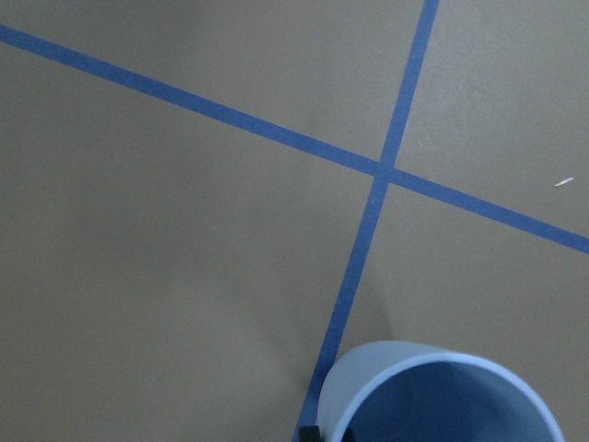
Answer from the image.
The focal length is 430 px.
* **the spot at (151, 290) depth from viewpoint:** 24 cm
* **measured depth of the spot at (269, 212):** 26 cm
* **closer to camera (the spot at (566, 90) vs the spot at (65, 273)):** the spot at (65, 273)
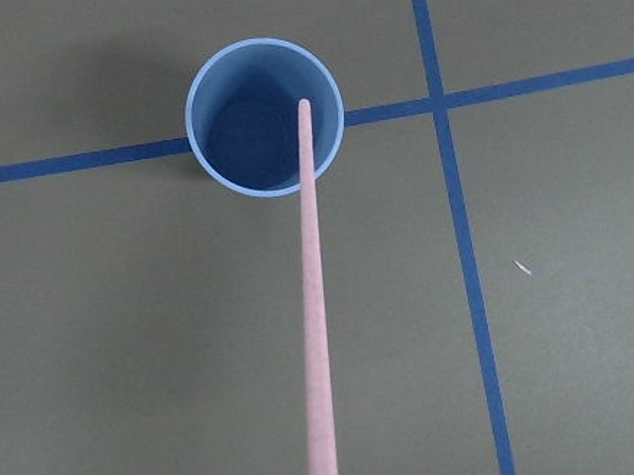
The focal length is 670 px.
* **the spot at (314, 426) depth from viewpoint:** 18 cm
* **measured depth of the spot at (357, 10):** 44 cm
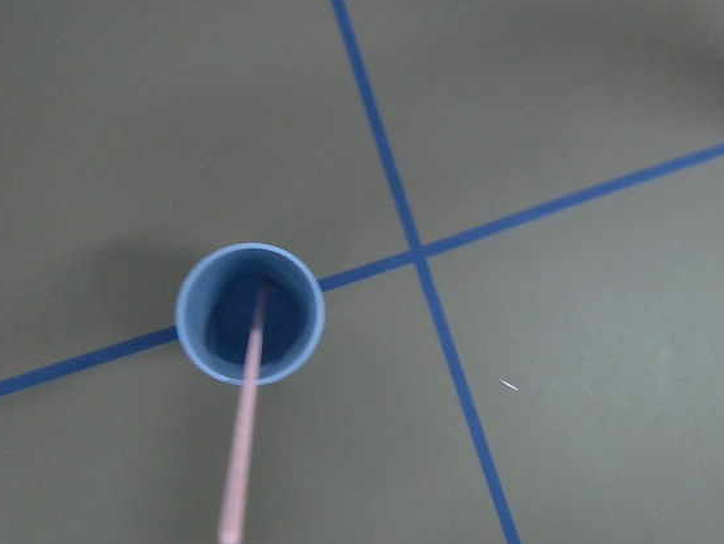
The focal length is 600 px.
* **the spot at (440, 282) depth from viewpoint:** 46 cm
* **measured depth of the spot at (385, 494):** 44 cm
